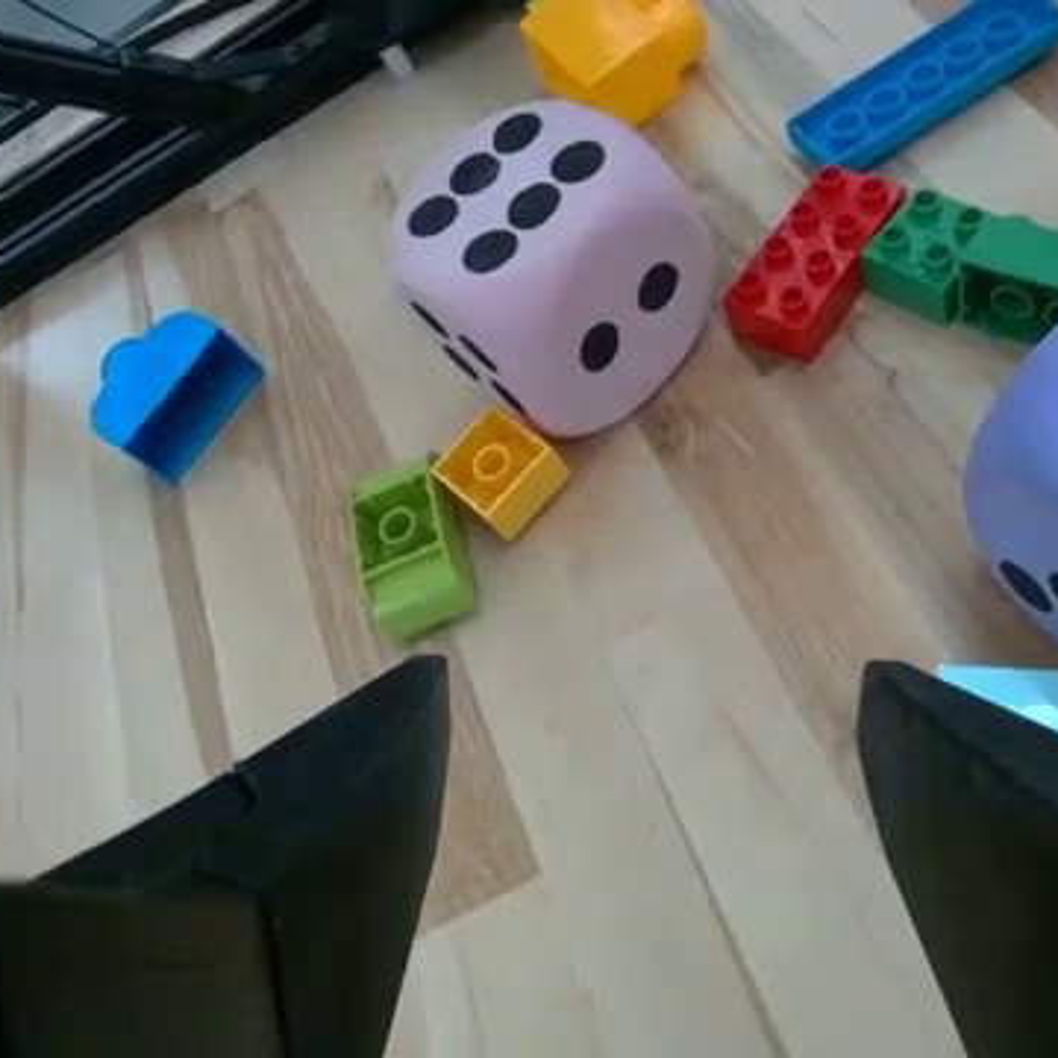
<question>Swinging the camera right or left: which one points it more away from the red block seen at (x=792, y=295)?</question>
<answer>left</answer>
<question>If the orange-yellow block seen at (x=615, y=48) shifted slightly right in the frame, would the horizontal distance between the orange-yellow block seen at (x=615, y=48) and the red block seen at (x=792, y=295) shrink?</question>
<answer>yes</answer>
<question>If the screen darkens row by row starting at the bottom, which of the red block seen at (x=792, y=295) or the orange-yellow block seen at (x=615, y=48) goes dark first?</question>
<answer>the red block</answer>
